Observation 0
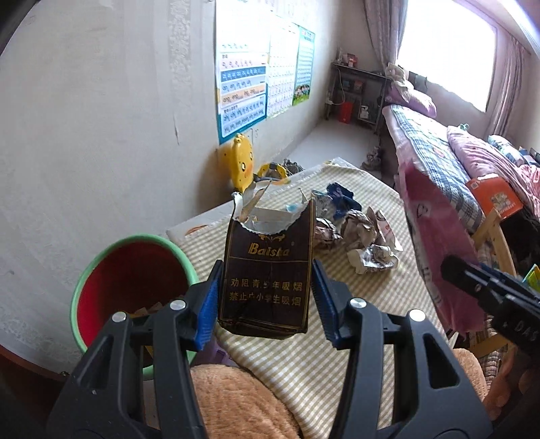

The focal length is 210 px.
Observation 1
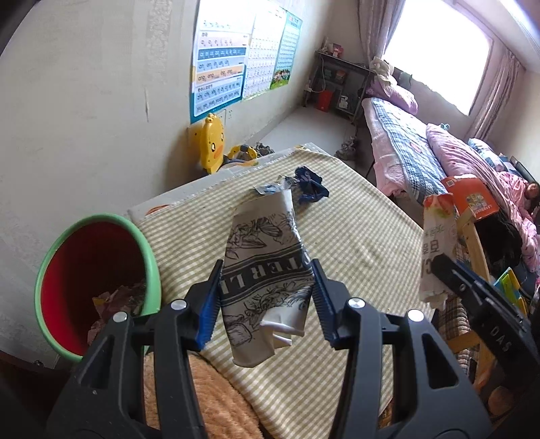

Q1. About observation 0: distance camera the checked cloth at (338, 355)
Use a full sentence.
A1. The z-distance from the camera to the checked cloth at (338, 355) is 224 millimetres.

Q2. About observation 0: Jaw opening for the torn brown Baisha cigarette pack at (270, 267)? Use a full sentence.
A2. To grasp the torn brown Baisha cigarette pack at (270, 267), the gripper must open about 43 millimetres.

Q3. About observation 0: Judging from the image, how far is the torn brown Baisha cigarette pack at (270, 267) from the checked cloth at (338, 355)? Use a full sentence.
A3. The straight-line distance between the torn brown Baisha cigarette pack at (270, 267) and the checked cloth at (338, 355) is 231 millimetres.

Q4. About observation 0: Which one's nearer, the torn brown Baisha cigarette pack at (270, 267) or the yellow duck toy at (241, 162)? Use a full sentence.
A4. Of the torn brown Baisha cigarette pack at (270, 267) and the yellow duck toy at (241, 162), the camera is closer to the torn brown Baisha cigarette pack.

